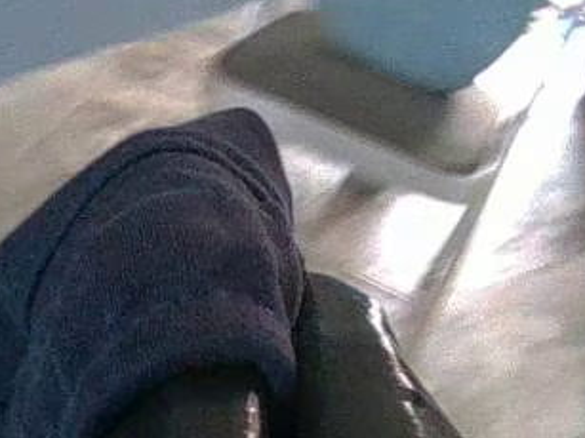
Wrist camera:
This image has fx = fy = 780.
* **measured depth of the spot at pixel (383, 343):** 75mm
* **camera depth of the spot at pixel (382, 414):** 65mm
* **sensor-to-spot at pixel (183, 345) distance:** 64mm
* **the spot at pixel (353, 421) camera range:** 64mm
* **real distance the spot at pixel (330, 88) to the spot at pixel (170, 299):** 965mm
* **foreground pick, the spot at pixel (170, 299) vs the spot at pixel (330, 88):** The spot at pixel (170, 299)
